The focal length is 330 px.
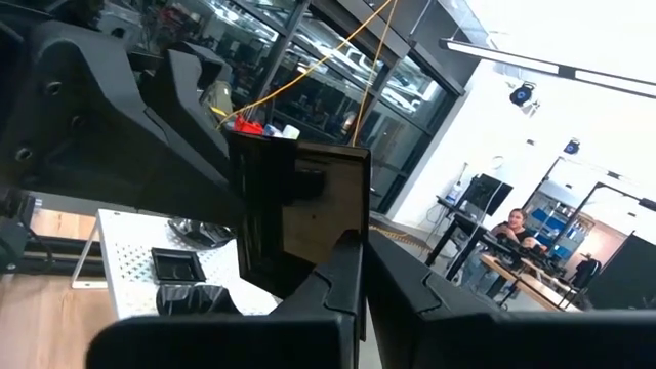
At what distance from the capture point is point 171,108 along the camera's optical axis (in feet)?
0.471

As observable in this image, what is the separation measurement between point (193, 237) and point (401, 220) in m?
5.037

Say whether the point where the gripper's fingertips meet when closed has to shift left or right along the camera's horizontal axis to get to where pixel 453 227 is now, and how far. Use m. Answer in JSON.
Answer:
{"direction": "right", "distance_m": 1.295}

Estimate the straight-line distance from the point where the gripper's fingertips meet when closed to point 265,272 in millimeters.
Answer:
47

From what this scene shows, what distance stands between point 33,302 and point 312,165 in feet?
1.871

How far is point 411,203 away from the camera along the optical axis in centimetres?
530.9

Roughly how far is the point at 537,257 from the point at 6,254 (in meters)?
3.202

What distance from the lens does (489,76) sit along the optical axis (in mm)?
4855

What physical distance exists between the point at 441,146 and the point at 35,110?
5329 mm

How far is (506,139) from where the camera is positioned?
4875 mm

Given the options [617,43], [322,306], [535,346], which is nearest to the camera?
[535,346]

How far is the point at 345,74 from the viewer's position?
4.035 m

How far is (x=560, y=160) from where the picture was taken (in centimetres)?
435.8

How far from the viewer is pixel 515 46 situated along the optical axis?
4012 millimetres

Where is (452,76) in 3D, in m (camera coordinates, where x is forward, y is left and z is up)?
(4.651, -1.661, 1.512)

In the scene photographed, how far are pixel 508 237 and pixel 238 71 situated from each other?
3201 millimetres

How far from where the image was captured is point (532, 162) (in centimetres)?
474.9

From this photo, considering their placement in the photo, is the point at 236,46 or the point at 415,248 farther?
the point at 415,248

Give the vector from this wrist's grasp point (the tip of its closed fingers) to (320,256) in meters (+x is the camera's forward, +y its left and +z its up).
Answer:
(0.009, 0.016, -0.007)

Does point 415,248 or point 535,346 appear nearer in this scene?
point 535,346

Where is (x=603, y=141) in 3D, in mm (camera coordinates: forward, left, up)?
(4107, -3360, 524)

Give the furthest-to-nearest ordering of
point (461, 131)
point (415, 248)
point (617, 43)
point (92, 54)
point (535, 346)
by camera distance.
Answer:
point (461, 131)
point (415, 248)
point (617, 43)
point (92, 54)
point (535, 346)

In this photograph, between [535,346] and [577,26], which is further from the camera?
[577,26]

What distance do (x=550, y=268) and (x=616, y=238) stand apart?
4.563 feet

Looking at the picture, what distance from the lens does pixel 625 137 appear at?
393.5cm

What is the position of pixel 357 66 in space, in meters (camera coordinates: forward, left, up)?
(4.058, -0.280, 1.441)

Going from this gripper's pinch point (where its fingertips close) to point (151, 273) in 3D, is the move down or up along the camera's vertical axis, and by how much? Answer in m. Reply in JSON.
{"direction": "down", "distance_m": 0.097}
